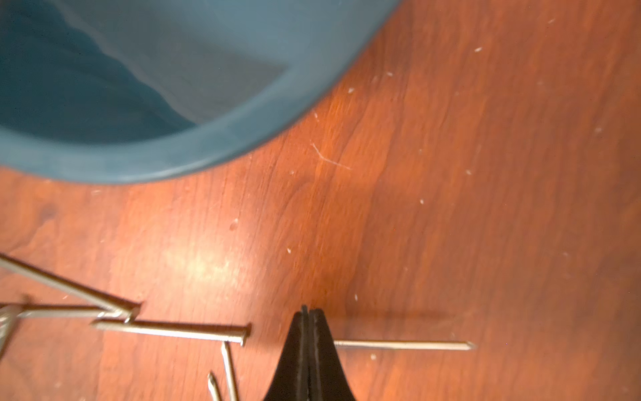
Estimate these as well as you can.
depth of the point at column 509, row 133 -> 101mm.
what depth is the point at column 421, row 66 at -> 97mm.
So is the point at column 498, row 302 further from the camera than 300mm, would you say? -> No.
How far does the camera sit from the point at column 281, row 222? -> 103mm.
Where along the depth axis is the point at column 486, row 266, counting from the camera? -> 108mm.
